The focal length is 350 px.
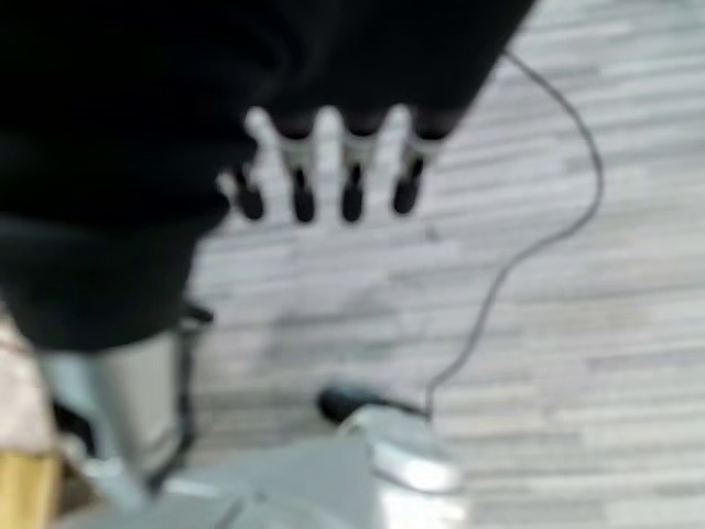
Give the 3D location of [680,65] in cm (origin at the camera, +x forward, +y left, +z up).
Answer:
(72.5, -73.7, 46.2)

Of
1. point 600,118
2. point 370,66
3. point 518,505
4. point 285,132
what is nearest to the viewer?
point 370,66

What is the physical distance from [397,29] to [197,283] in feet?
2.582

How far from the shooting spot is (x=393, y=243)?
28.54 inches

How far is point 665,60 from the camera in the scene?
28.94 inches

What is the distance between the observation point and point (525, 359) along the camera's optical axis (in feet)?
2.020

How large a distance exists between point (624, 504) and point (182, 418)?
777 millimetres

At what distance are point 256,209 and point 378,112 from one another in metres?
0.085

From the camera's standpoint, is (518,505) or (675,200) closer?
(518,505)

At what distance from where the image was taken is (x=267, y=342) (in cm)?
71.5

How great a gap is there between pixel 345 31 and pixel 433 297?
2.102 feet

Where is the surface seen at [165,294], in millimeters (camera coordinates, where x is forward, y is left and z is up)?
(82, 40, -3)

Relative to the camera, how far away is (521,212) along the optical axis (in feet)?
2.278

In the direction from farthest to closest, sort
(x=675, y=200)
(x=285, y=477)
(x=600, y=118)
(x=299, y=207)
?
(x=600, y=118)
(x=675, y=200)
(x=285, y=477)
(x=299, y=207)

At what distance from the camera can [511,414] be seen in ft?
1.952

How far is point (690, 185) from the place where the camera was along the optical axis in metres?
0.650

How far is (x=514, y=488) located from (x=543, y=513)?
0.051 m

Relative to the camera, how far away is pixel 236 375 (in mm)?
706

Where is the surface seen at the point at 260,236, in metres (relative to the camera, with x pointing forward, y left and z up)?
(0.789, 0.172, 0.102)

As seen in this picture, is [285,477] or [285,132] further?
[285,477]

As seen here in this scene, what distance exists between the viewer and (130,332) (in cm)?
9.8

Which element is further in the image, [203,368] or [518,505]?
[203,368]

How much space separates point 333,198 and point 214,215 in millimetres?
730
